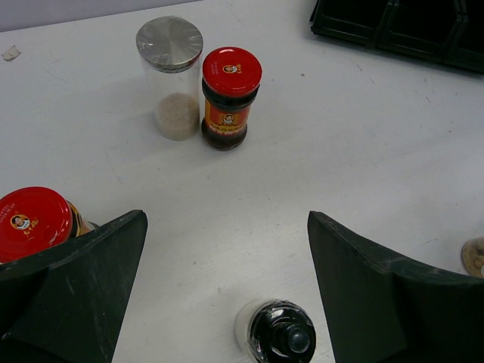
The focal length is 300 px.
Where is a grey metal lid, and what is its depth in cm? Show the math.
Position in the image: (169, 41)
Edge pixels: (149, 22), (192, 65)
Apparent size = sqrt((192 - 149)^2 + (65 - 22)^2) = 61 px
True size ≈ 6.6 cm
Depth = focal length * true size / apparent size = 300 * 6.6 / 61 = 32.5 cm
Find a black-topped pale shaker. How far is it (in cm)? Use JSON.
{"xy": [278, 336], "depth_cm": 23.0}
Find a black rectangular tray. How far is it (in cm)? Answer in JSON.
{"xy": [393, 26], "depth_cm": 51.4}
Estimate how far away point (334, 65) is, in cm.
52.8
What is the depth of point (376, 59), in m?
0.547
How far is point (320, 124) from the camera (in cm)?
47.5
